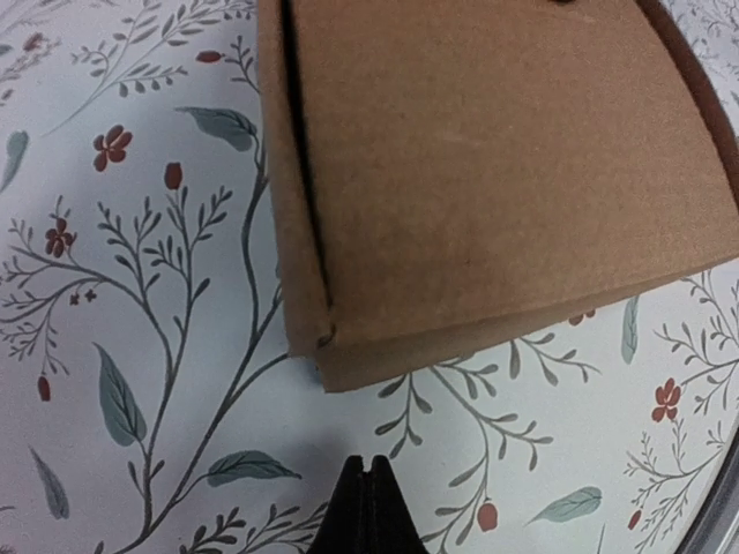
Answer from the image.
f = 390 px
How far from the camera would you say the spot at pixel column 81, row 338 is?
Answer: 3.9 inches.
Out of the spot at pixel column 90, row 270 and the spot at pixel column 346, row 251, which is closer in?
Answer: The spot at pixel column 346, row 251.
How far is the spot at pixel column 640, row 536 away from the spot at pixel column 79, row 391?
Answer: 8.3 inches.
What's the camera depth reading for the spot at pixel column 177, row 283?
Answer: 4.2 inches.
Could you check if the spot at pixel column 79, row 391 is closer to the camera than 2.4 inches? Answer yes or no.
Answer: No.
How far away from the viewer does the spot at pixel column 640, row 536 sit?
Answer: 4.2 inches.
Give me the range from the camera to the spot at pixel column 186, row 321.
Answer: 4.1 inches.
